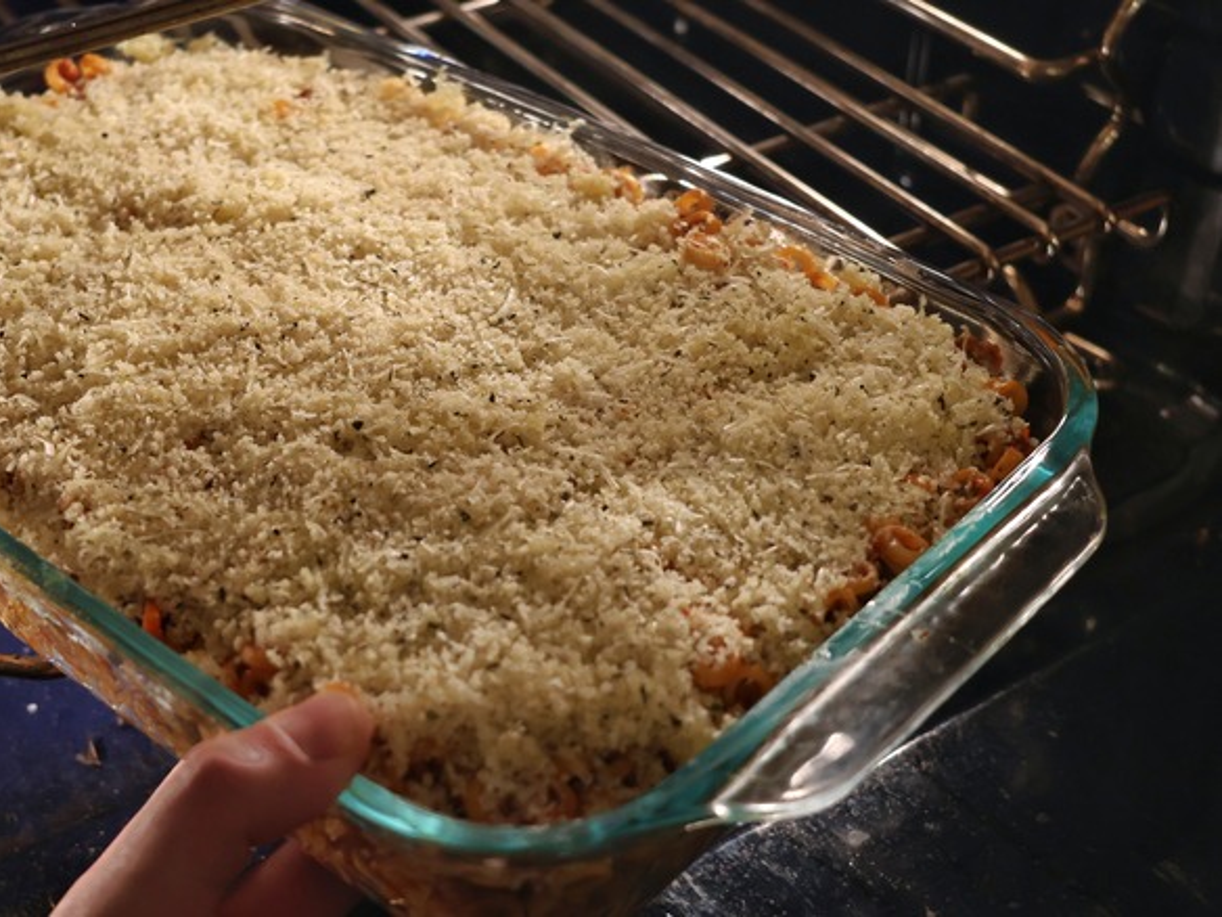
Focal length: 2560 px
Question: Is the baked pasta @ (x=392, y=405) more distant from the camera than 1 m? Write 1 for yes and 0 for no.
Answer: 0

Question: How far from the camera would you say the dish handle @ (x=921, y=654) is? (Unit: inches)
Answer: 20.9 in.

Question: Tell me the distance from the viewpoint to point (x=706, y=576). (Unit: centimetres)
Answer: 56.0 cm.

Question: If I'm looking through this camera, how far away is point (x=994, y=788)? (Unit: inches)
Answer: 25.2 in.

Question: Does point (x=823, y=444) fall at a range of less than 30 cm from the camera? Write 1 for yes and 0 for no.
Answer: 0

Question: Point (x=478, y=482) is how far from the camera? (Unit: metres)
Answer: 0.582 m.

